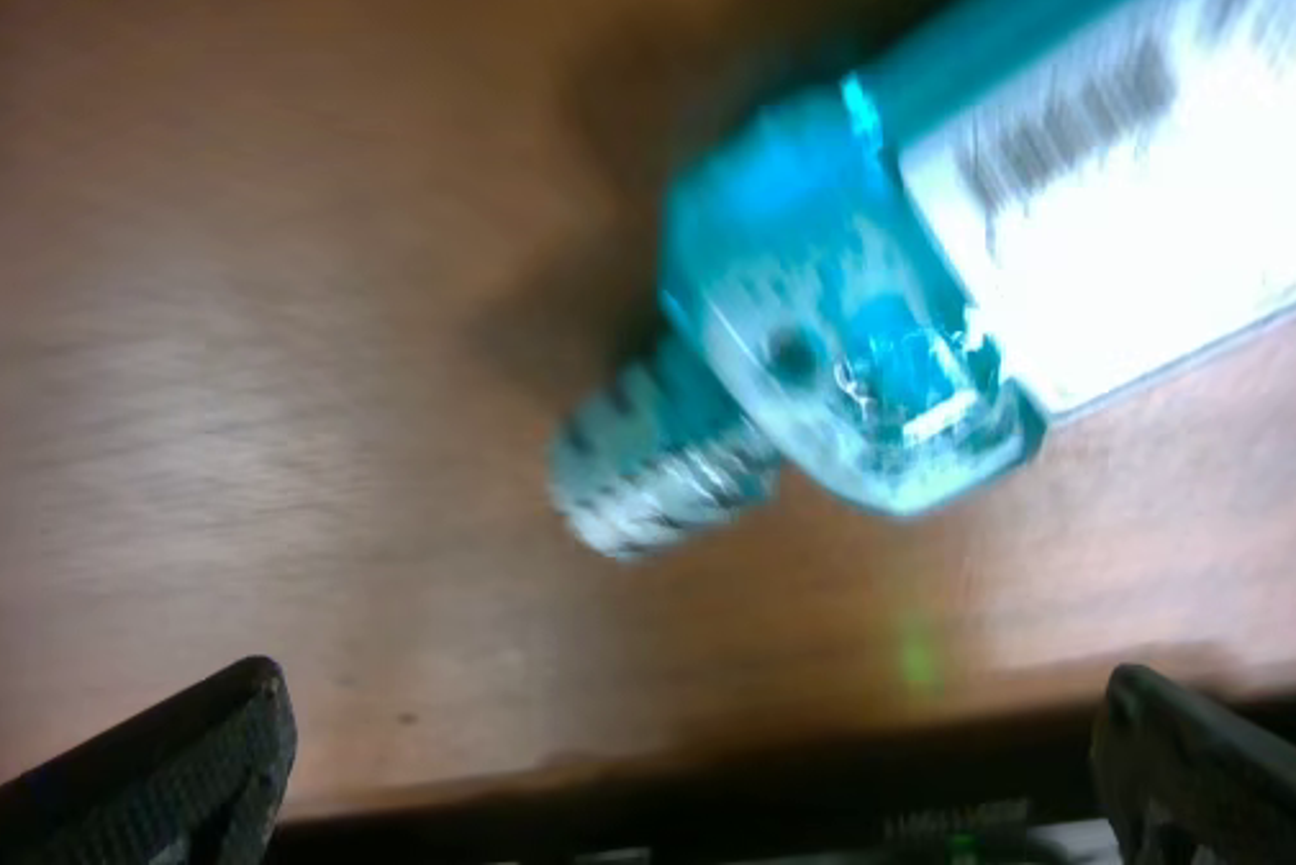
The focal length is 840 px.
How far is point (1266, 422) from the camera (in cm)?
17.5
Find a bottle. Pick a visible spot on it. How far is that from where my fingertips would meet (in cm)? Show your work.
Where the fingertips would meet: at (688, 706), depth ≈ 9.5 cm
Bottle: at (1186, 129), depth ≈ 10.1 cm
Forward = object depth - fingertip depth = 10.1 - 9.5 = 0.6 cm
Right of the fingertips ≈ 6.1 cm
Down from the fingertips ≈ -6.8 cm
Straight-line distance = √(forward² + right² + down²) = √(0.6² + 6.1² + (-6.8)²) = 9.2 cm
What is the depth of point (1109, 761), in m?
0.093
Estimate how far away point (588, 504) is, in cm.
14.7
